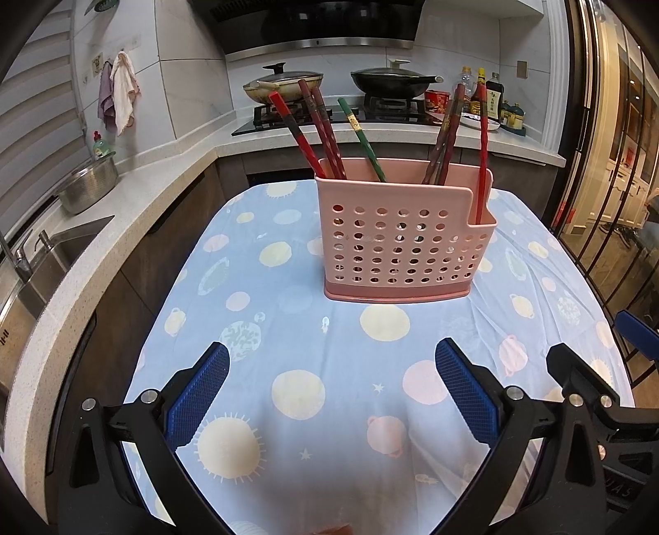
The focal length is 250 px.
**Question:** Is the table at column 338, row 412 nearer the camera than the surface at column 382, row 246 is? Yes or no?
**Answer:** yes

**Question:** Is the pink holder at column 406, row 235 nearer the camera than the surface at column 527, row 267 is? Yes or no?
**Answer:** yes

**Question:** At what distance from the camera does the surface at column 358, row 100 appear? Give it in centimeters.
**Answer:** The depth is 103.8 cm.

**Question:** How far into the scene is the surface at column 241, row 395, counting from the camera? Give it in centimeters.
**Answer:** Looks like 20.8 cm.

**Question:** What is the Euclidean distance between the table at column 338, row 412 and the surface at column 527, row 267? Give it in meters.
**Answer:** My estimate is 0.343 m.

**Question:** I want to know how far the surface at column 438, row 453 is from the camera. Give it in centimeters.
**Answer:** Estimated at 15.8 cm.

